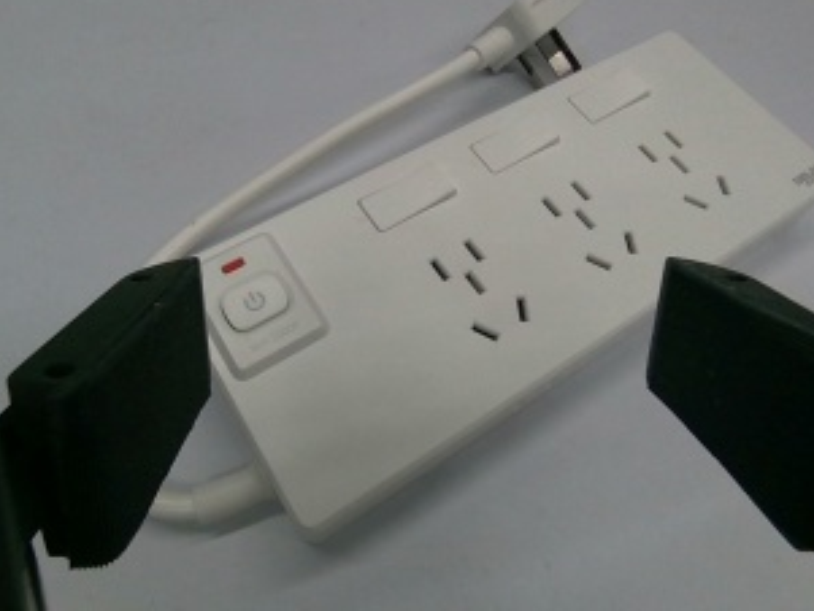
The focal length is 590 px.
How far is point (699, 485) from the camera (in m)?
0.177
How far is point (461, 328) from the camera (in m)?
0.168
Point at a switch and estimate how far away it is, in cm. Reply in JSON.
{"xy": [255, 304], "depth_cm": 16.5}
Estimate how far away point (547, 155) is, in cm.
19.8
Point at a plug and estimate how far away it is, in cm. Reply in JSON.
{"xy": [536, 25], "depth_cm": 21.7}
